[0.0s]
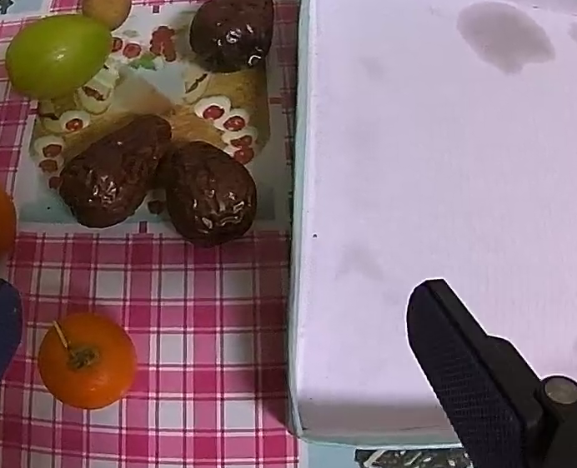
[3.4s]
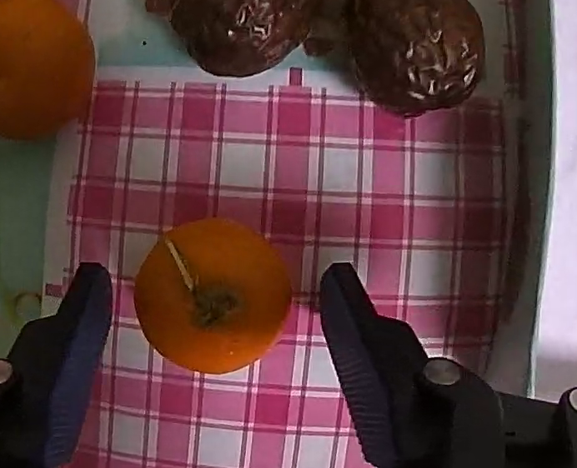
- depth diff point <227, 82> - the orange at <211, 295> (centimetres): 3.0
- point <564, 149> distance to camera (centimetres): 12.9
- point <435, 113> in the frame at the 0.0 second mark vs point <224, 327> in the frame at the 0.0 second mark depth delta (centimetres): 3.2
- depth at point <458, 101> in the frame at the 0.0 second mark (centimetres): 22.9
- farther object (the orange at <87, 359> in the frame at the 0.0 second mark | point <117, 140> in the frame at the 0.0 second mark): point <117, 140> in the frame at the 0.0 second mark
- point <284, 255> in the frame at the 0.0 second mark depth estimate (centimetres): 20.5
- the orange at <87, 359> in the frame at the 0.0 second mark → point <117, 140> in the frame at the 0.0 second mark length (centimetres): 8.5
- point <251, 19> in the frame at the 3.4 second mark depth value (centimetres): 10.2
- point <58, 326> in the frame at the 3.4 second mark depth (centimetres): 8.6
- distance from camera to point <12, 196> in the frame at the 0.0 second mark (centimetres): 20.1
